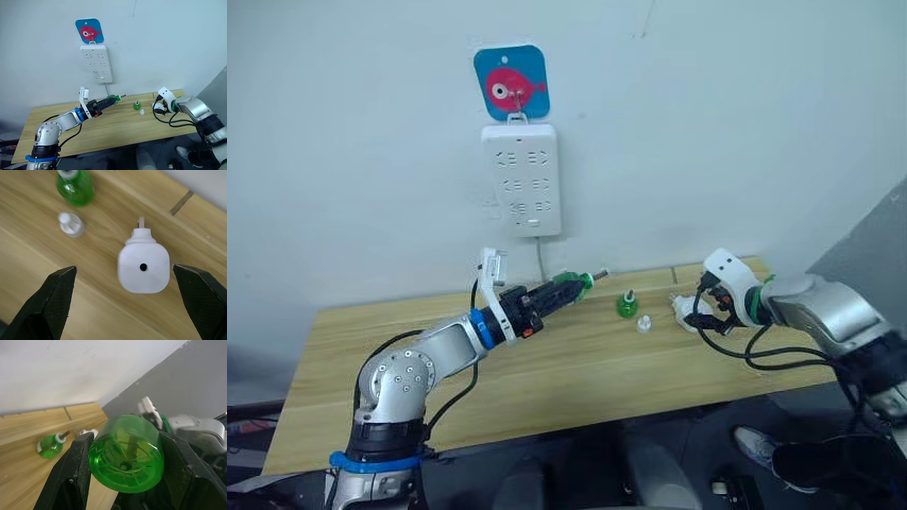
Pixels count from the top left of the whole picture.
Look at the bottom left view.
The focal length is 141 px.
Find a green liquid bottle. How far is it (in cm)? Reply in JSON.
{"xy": [127, 453], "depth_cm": 7.7}
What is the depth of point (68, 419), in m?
0.400
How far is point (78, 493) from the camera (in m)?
0.061
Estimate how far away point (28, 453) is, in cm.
26.4
